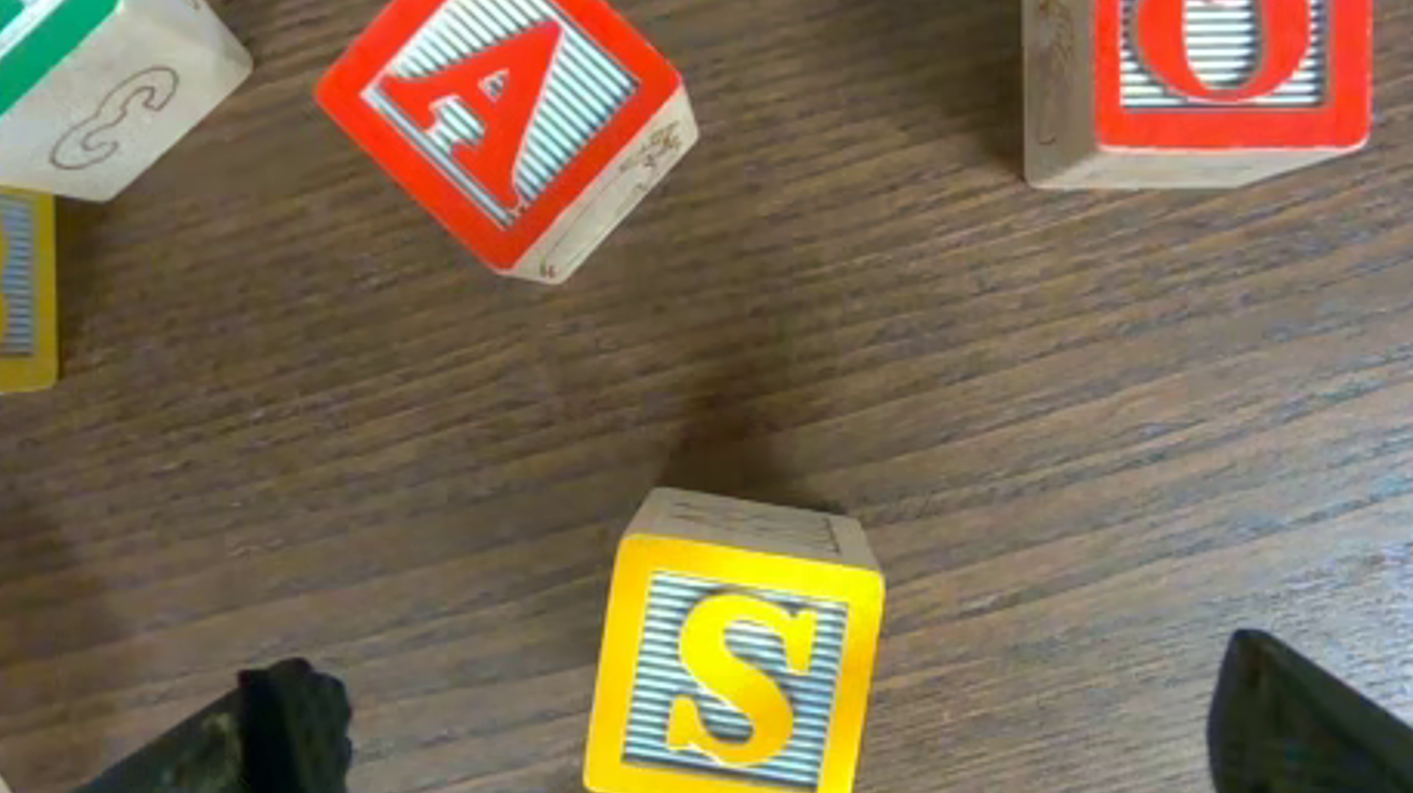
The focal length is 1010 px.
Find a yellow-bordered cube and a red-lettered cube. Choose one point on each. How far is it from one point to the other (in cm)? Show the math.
Yellow-bordered cube: pixel (748, 600), depth ~ 11.1 cm
Red-lettered cube: pixel (501, 91), depth ~ 11.3 cm
Gap in the image plane ~ 6.3 cm
Depth gap = 11.3 - 11.1 = 0.2 cm
Total distance = sqrt(gap in the image plane**2 + depth gap**2) = sqrt(6.3**2 + 0.2**2) = 6.3 cm
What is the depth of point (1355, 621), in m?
0.142
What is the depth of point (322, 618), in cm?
14.6
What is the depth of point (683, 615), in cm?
11.1
